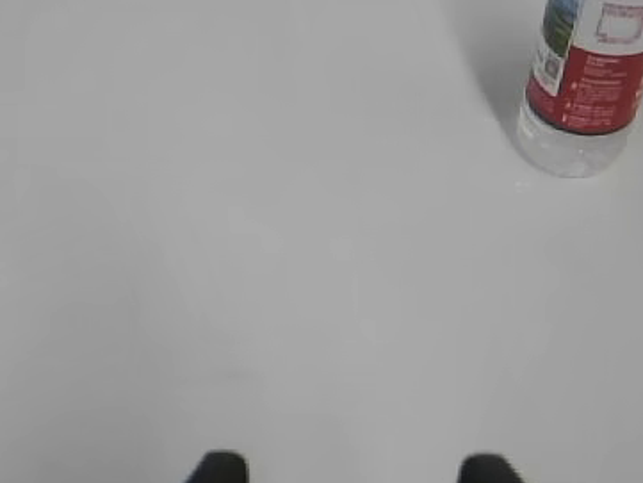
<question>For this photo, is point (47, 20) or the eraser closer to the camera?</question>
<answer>Not visible.</answer>
